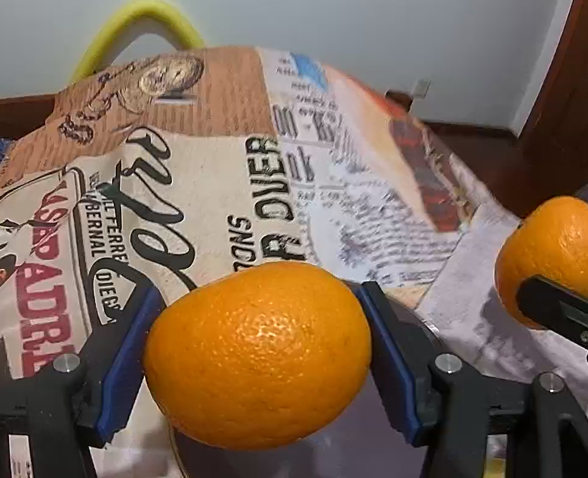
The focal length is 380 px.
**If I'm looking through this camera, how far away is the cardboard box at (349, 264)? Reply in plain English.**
I can't spot any cardboard box.

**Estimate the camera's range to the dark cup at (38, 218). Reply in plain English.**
I can't find the dark cup in this picture.

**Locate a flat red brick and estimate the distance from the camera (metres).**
I don't see a flat red brick.

**I want to know how far the newspaper-print cloth at (197, 190) is from the camera. Reply in plain English.**
The photo places the newspaper-print cloth at (197, 190) at a depth of 0.363 m.

